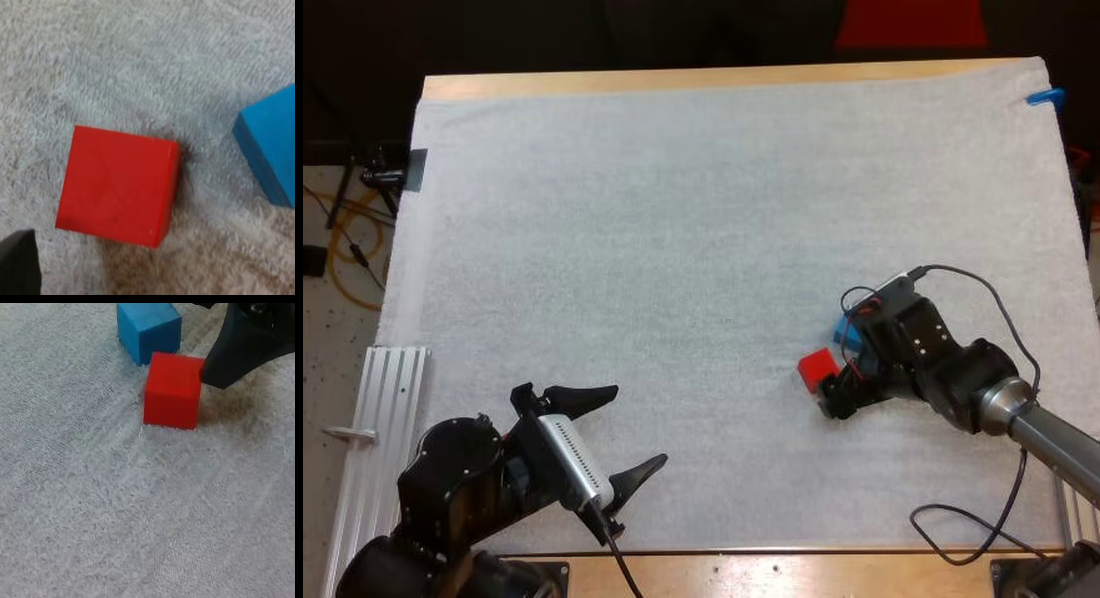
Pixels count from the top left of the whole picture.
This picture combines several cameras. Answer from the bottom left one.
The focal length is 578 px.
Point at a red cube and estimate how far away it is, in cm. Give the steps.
Location: (173, 391)
Opposite edges: (169, 425), (176, 355)
Apparent size = sqrt((176 - 169)^2 + (425 - 355)^2) = 70 px
True size: about 5.3 cm
Depth = focal length * true size / apparent size = 578 * 5.3 / 70 = 43.8 cm
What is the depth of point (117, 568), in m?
0.351
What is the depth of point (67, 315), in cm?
50.9
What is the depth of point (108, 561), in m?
0.354
